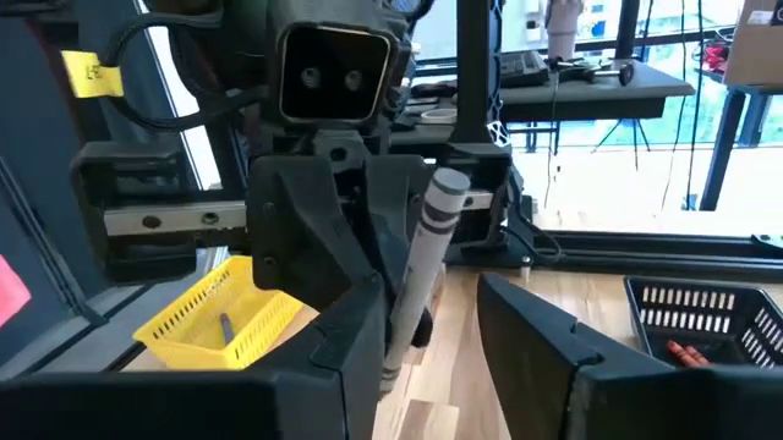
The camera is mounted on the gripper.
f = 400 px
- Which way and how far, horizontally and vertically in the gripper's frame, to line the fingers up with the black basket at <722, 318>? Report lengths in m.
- right 0.294 m and down 0.162 m
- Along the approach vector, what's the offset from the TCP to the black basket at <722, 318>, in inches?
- approximately 8.7 in
